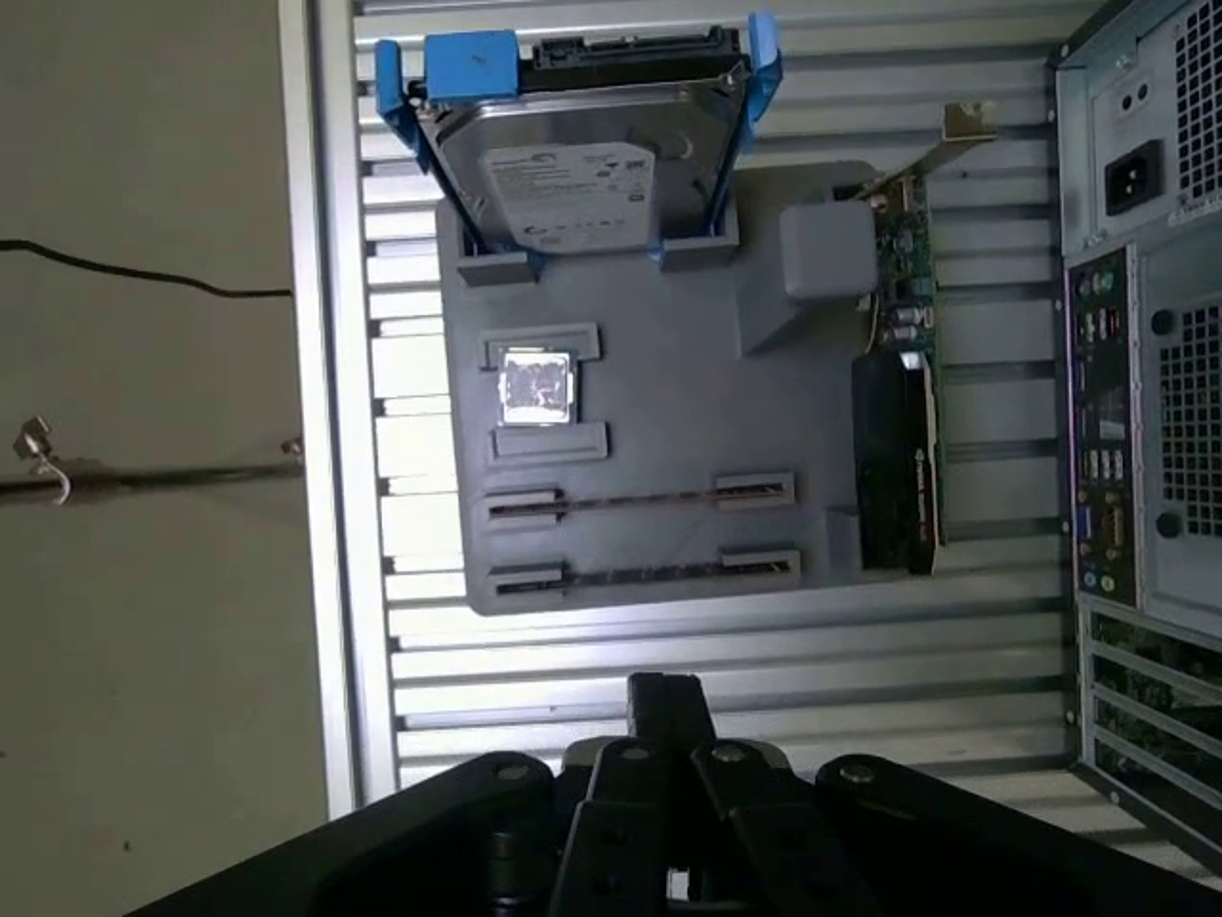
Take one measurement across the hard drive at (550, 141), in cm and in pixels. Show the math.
Physical size ~ 10.8 cm
Edge pixels: (415, 149), (751, 130)
Size in the image = sqrt((751 - 415)**2 + (149 - 130)**2) = 337 px
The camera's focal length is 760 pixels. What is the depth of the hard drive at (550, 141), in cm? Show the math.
Distance from the camera = focal length * physical size / size in the image = 760 * 10.8 / 337 = 24.4 cm
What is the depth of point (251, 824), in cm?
120.2
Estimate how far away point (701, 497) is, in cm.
36.5
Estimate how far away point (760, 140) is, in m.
0.370
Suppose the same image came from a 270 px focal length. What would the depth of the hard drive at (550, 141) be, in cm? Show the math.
Distance from the camera = focal length * physical size / size in the image = 270 * 10.8 / 337 = 8.7 cm
